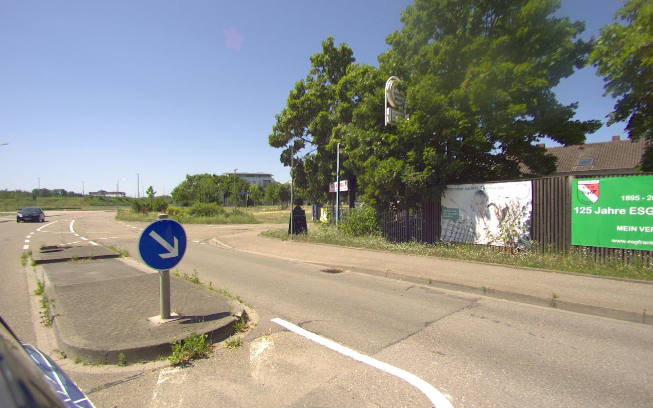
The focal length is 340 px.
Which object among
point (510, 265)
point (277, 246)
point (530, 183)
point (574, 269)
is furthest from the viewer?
point (277, 246)

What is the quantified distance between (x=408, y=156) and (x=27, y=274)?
10800 mm

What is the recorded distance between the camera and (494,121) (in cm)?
913

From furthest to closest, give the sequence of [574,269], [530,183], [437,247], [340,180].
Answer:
[340,180]
[437,247]
[530,183]
[574,269]

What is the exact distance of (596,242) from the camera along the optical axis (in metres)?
7.50

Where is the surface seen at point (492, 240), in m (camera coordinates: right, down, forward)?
(4.41, 0.94, 8.74)

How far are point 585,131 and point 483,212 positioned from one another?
441cm

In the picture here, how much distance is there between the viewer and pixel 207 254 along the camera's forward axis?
11.6 m

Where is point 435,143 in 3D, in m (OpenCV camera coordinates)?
(3.39, -1.72, 10.09)

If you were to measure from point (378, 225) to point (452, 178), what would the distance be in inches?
162

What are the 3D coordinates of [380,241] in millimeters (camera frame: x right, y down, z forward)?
(2309, 1493, 13292)

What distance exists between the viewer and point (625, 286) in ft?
19.4

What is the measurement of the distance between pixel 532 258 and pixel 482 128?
3.54 metres

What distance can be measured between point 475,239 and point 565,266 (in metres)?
2.53

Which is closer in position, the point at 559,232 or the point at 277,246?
the point at 559,232

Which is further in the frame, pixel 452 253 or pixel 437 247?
pixel 437 247

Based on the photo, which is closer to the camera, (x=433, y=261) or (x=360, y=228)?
(x=433, y=261)

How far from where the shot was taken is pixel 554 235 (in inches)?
321

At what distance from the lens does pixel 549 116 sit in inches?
463

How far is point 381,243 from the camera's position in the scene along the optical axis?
42.0 feet

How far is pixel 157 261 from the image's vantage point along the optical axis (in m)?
9.77

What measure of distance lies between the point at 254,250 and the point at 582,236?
9.69 meters

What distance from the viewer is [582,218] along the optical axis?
7701 millimetres
